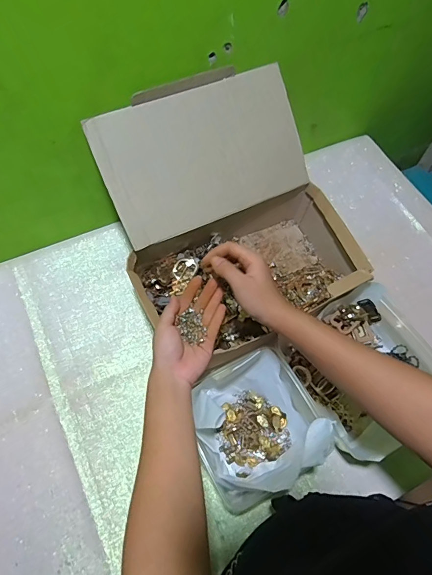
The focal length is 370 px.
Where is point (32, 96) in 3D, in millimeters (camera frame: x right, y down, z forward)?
(-225, -235, 456)

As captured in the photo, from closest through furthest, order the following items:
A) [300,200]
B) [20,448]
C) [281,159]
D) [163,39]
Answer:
[163,39] < [20,448] < [281,159] < [300,200]

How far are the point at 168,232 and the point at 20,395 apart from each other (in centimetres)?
33.3

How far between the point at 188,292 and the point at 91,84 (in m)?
0.296

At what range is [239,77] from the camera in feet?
1.849

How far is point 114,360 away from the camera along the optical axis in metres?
0.588

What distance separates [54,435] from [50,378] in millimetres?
85

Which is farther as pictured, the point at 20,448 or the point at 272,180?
the point at 272,180

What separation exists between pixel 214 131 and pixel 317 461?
0.487 metres

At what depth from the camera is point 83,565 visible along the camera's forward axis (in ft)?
1.529

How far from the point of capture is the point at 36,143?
506 mm

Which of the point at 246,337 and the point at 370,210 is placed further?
the point at 370,210

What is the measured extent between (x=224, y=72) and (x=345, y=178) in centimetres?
35.9

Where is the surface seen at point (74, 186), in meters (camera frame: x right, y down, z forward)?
(-0.224, -0.160, 0.590)

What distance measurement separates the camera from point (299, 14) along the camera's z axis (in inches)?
21.25

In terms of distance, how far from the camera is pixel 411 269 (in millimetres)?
685

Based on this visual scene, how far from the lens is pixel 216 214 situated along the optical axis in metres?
0.595

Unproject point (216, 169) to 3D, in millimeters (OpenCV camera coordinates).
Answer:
(0, -188, 591)

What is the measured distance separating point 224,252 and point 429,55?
2.125 ft

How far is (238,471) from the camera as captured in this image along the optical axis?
1.690 feet

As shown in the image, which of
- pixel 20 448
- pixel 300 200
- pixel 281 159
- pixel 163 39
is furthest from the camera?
pixel 300 200

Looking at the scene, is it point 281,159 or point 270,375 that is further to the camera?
point 281,159

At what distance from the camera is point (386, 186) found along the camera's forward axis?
75.7 cm
